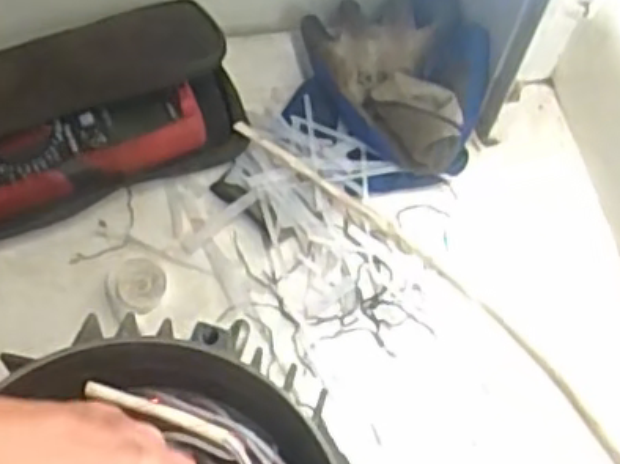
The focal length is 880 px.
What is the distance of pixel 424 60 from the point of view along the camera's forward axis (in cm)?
62.7

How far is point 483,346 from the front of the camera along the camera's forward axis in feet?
1.910

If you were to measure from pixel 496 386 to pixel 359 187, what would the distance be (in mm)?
161

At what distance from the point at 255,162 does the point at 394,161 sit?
9.9 centimetres

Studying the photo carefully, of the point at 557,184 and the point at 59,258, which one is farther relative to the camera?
the point at 557,184

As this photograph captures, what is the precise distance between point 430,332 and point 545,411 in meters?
0.086

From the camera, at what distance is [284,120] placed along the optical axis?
0.637 meters

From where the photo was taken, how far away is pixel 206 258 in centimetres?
59.1

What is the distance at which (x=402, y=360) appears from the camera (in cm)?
57.3

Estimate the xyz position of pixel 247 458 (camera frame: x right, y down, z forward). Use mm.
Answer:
(-24, 89, 350)

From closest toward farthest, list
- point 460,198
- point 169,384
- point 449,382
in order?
point 169,384
point 449,382
point 460,198

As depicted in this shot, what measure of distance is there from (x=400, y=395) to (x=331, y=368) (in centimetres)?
4.7

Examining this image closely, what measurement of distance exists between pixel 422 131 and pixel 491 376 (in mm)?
170

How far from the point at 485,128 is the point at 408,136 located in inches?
2.85

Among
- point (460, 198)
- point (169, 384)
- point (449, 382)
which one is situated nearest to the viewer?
point (169, 384)

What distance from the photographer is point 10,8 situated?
62.8 cm

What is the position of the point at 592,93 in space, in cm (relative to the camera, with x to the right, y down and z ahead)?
(21.6, -10.6, 67.1)

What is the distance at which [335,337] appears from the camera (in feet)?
1.883

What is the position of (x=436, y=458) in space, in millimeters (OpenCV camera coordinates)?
(78, 139, 549)

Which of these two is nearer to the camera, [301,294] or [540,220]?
[301,294]

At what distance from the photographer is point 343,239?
59.6 centimetres

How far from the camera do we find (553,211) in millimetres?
649

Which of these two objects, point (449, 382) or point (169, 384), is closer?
point (169, 384)
